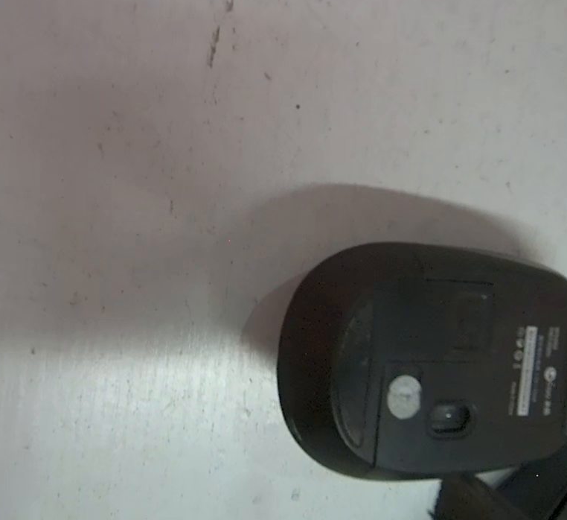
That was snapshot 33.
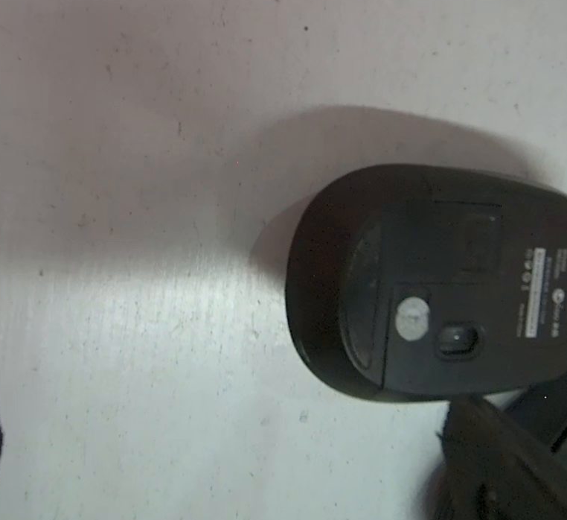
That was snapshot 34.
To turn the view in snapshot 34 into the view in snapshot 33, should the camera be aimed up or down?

up

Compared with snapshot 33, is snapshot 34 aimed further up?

no

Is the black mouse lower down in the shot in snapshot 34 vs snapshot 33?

no

